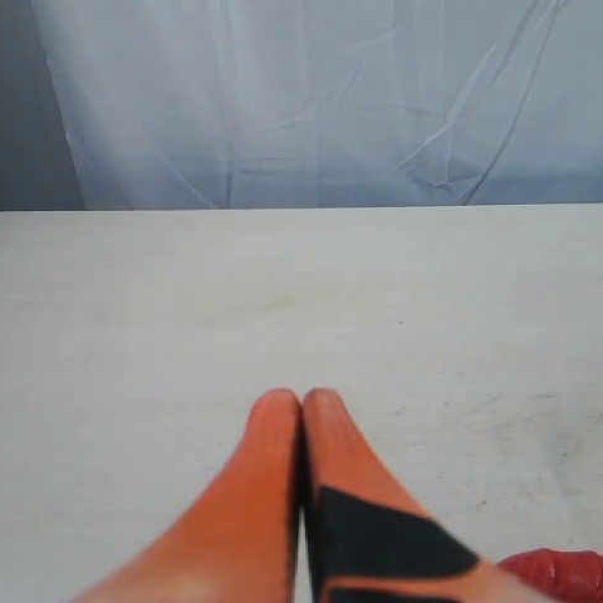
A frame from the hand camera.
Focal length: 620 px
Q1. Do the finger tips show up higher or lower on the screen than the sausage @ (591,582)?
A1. higher

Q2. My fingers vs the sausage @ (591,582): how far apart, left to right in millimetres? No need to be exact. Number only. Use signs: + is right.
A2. 125

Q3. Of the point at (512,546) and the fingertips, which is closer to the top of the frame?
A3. the fingertips

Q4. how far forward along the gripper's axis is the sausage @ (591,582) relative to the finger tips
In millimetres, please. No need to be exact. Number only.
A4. 102

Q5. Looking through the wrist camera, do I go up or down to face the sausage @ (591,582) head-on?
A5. down

